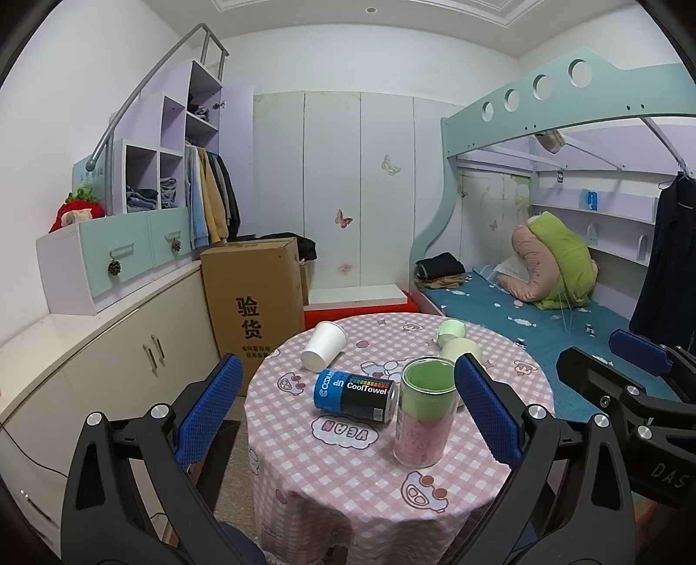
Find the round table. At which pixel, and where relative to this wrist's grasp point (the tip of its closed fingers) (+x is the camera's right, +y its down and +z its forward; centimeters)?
(348, 478), offset (0.0, 20.2, 12.4)

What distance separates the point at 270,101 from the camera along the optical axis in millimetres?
1527

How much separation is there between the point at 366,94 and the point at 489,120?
916 mm

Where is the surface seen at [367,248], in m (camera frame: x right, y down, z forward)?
(0.135, -0.222, 1.900)

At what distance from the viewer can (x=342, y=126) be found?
5.381 ft

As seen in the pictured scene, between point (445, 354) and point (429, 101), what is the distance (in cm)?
196.0

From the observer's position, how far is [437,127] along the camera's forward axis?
168.8cm

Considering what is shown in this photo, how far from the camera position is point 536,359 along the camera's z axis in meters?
0.853

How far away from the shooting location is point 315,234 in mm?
1835

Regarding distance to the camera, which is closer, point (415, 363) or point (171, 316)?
point (415, 363)

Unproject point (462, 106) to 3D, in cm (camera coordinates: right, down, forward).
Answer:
(89.3, -136.7, 164.6)

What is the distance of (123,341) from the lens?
561mm

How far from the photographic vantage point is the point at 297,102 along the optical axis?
61.18 inches

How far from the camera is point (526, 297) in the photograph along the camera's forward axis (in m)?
1.375

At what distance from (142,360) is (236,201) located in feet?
4.183

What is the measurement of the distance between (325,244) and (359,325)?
4.147 ft

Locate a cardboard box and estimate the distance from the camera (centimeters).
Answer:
(255, 296), 117.6 centimeters

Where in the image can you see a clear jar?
[424,417]

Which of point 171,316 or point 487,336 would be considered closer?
point 487,336

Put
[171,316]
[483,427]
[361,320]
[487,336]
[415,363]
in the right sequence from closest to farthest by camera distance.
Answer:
[483,427] < [415,363] < [487,336] < [361,320] < [171,316]

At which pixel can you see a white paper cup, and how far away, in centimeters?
[324, 346], 48.2 centimeters
